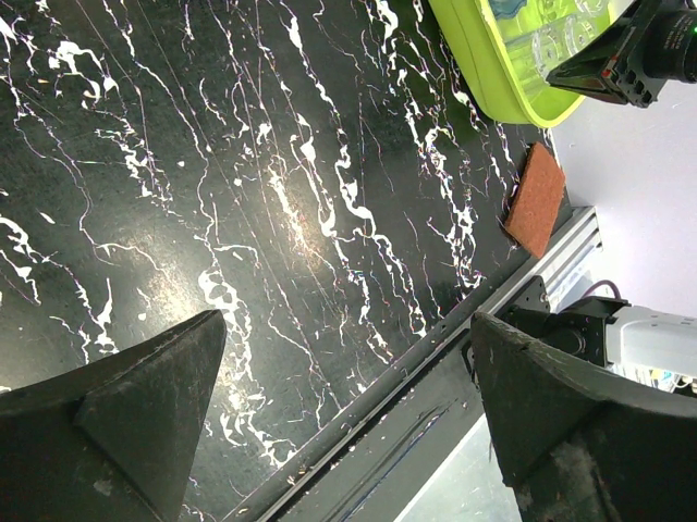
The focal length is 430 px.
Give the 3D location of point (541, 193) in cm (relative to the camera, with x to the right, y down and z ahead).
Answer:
(28.8, -10.9, 63.6)

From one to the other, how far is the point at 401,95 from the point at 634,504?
0.472m

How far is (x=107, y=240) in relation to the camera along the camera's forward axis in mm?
315

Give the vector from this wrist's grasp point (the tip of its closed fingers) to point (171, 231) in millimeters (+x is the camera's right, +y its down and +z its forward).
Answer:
(-142, -47, 192)

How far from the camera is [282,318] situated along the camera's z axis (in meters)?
0.403

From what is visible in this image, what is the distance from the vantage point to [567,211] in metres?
0.738

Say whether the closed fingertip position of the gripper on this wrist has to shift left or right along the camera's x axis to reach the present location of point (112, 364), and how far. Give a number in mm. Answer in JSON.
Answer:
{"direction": "left", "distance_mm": 50}

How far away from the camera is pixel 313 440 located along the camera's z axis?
432 mm

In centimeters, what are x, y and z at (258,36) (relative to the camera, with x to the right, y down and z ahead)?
(-8.2, -20.5, 37.8)

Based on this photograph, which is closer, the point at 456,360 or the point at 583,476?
the point at 583,476

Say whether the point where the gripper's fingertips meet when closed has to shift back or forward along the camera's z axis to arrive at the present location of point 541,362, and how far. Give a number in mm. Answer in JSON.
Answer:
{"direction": "back", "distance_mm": 53}

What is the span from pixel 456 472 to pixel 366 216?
364mm

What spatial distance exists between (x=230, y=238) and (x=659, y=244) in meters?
0.721

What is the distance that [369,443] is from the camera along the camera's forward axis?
47.1cm

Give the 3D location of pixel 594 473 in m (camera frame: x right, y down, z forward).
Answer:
(0.043, 0.037, 0.074)

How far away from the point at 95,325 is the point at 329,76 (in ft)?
1.012

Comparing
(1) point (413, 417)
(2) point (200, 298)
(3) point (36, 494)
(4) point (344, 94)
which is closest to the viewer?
(3) point (36, 494)

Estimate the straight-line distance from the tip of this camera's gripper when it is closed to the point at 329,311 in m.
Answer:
0.287

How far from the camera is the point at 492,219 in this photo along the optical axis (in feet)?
1.926

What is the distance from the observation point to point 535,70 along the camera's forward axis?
1.631ft

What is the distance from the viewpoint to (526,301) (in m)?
0.623

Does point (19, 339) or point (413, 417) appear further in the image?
point (413, 417)

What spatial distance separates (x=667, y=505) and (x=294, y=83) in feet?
1.343

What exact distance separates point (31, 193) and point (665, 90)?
76.5cm

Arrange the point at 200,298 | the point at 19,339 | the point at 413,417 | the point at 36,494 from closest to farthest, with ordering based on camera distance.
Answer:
the point at 36,494, the point at 19,339, the point at 200,298, the point at 413,417

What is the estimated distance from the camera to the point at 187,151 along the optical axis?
0.346 meters

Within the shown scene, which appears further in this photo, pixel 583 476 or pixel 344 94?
pixel 344 94
